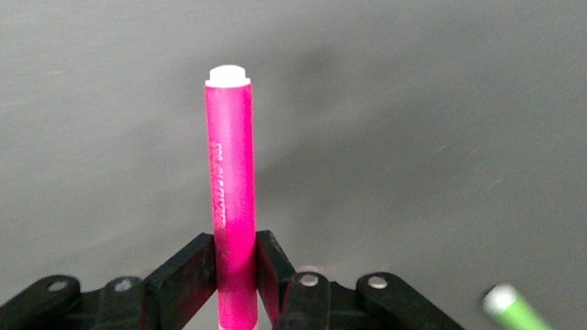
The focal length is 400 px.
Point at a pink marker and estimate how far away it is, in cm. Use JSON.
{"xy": [231, 175], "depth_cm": 13.3}
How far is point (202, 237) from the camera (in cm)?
15.1
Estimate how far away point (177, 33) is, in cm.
21.3
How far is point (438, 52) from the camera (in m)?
0.229
